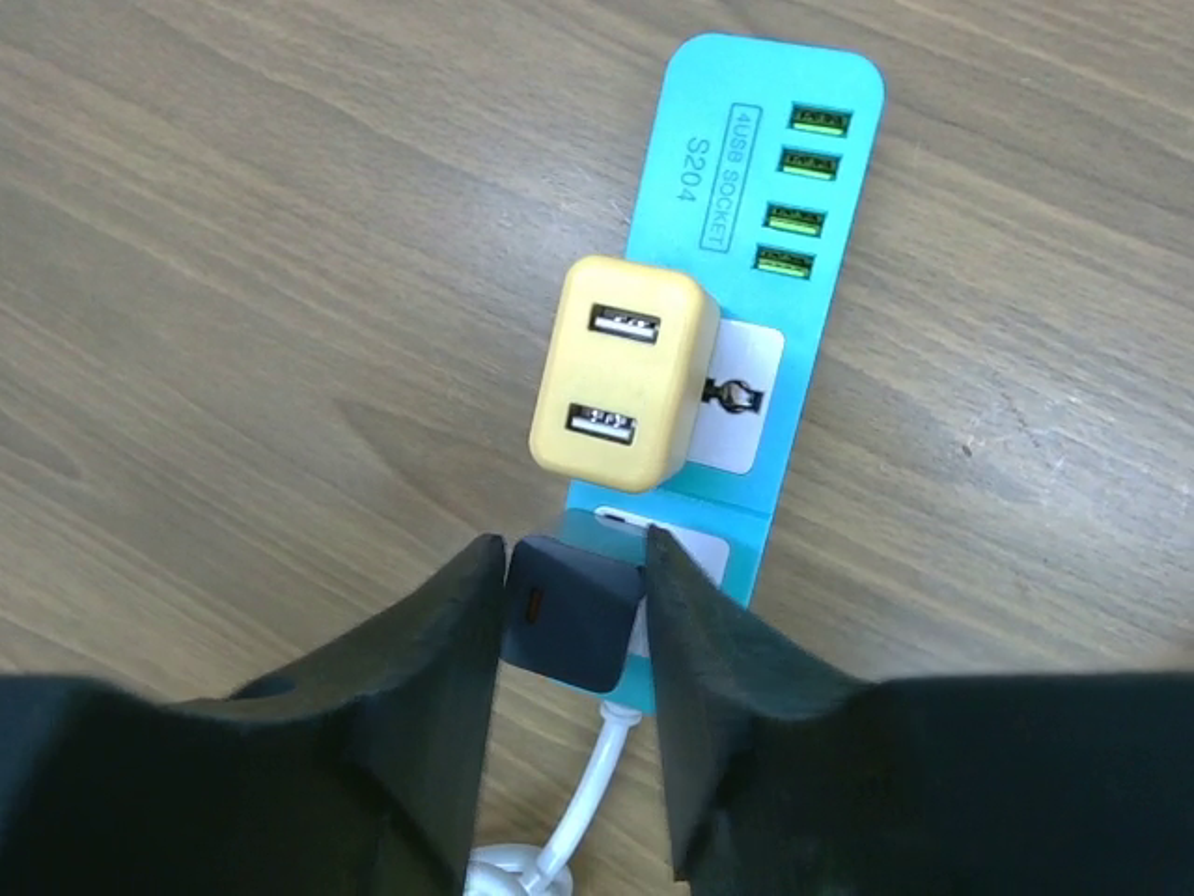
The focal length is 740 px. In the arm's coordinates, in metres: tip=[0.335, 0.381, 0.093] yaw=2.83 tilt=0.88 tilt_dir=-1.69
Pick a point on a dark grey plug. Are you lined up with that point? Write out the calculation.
Dark grey plug: at (573, 579)
Where the gripper would land if lowered vertically: (574, 548)
Error right in the image ≈ 0.001 m
Error up in the image ≈ -0.006 m
Image right, in the arm's axes = (cos(yaw), sin(yaw)) = (cos(2.83), sin(2.83)) = (-0.952, 0.307)
Image up, in the arm's axes = (-sin(yaw), cos(yaw)) = (-0.307, -0.952)
Move = error right × image right + error up × image up = 0.001 × (-0.952, 0.307) + (-0.006) × (-0.307, -0.952) = (0.001, 0.006) m
New position = tip + move = (0.335, 0.381) + (0.001, 0.006) = (0.336, 0.387) m
Length of the move = √(0.001² + 0.006²) = 0.006 m
Lined up (within 0.02 m)? 0.006 < 0.02, so yes
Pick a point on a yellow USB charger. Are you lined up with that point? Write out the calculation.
Yellow USB charger: at (637, 325)
Where the gripper would land if lowered vertically: (574, 548)
Error right in the image ≈ 0.016 m
Error up in the image ≈ 0.042 m
Image right, in the arm's axes = (cos(yaw), sin(yaw)) = (cos(2.83), sin(2.83)) = (-0.952, 0.307)
Image up, in the arm's axes = (-sin(yaw), cos(yaw)) = (-0.307, -0.952)
Move = error right × image right + error up × image up = 0.016 × (-0.952, 0.307) + 0.042 × (-0.307, -0.952) = (-0.028, -0.035) m
New position = tip + move = (0.335, 0.381) + (-0.028, -0.035) = (0.307, 0.346) m
Length of the move = √((-0.028)² + (-0.035)²) = 0.045 m
Lined up (within 0.02 m)? 0.045 ≥ 0.02, so no
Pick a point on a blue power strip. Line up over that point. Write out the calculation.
Blue power strip: at (765, 122)
Where the gripper would land if lowered vertically: (574, 548)
Error right in the image ≈ 0.039 m
Error up in the image ≈ 0.092 m
Image right, in the arm's axes = (cos(yaw), sin(yaw)) = (cos(2.83), sin(2.83)) = (-0.952, 0.307)
Image up, in the arm's axes = (-sin(yaw), cos(yaw)) = (-0.307, -0.952)
Move = error right × image right + error up × image up = 0.039 × (-0.952, 0.307) + 0.092 × (-0.307, -0.952) = (-0.065, -0.076) m
New position = tip + move = (0.335, 0.381) + (-0.065, -0.076) = (0.270, 0.305) m
Length of the move = √((-0.065)² + (-0.076)²) = 0.100 m
Lined up to begin with (within 0.02 m)? 0.100 ≥ 0.02, so no
